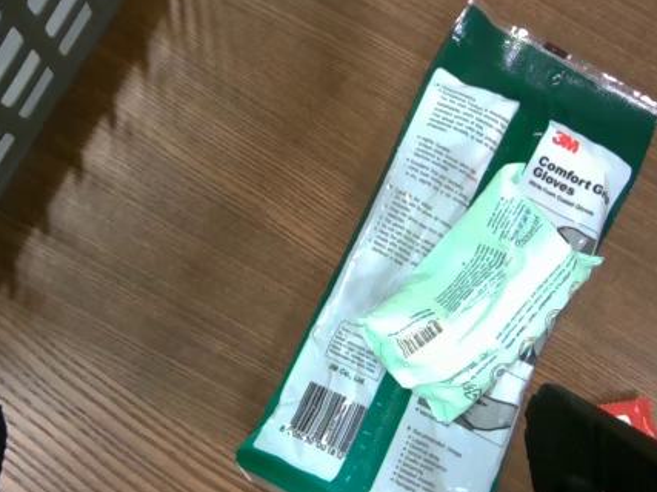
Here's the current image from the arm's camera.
<question>how far away is the surface at (388, 477) from the camera in this shot
Report lengths in m.</question>
<answer>0.278</answer>
<question>Distance of the surface at (470, 282) from the lens? Report lengths in m.</question>
<answer>0.258</answer>
<question>What's the depth of the surface at (300, 125) in this frame? Report lengths in m.</question>
<answer>0.294</answer>
<question>0.2 m — is the surface at (368, 194) closer than that to the camera? Answer yes or no.</question>
<answer>No.</answer>
<question>From where this photo was taken, how far away is the surface at (445, 397)? Report lengths in m.</question>
<answer>0.268</answer>
<question>Can you estimate how far the surface at (445, 397) is from the surface at (388, 477)? Report lengths in m.</question>
<answer>0.056</answer>
<question>The surface at (585, 251) — depth? Report lengths in m.</question>
<answer>0.303</answer>
<question>how far away is the surface at (266, 295) from the camera in this shot
Report lengths in m.</question>
<answer>0.286</answer>
